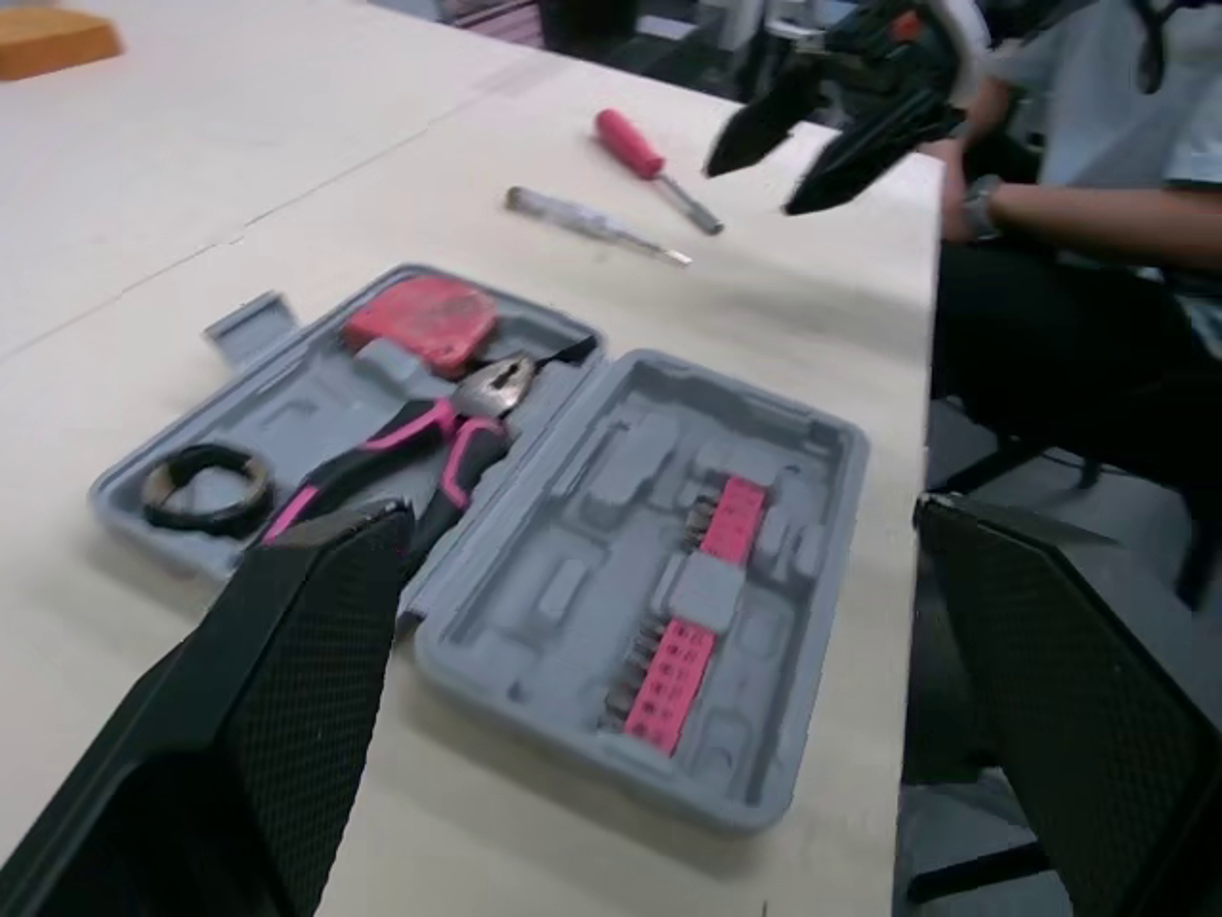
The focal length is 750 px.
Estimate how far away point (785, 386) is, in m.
0.392
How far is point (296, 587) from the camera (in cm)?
6.8
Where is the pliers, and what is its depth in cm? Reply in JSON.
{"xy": [464, 419], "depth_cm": 31.3}
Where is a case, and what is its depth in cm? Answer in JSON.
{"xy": [531, 600], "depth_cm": 25.5}
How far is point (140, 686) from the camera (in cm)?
6.1
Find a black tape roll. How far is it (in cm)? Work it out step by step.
Position in the image: (235, 520)
Edges: (146, 480), (271, 497)
Size in pixels = √((271 − 146)² + (497 − 480)²) = 126 px
Physical size ≈ 4.3 cm
Distance from the camera = focal length × physical size ÷ size in pixels = 750 × 4.3 ÷ 126 = 25.6 cm
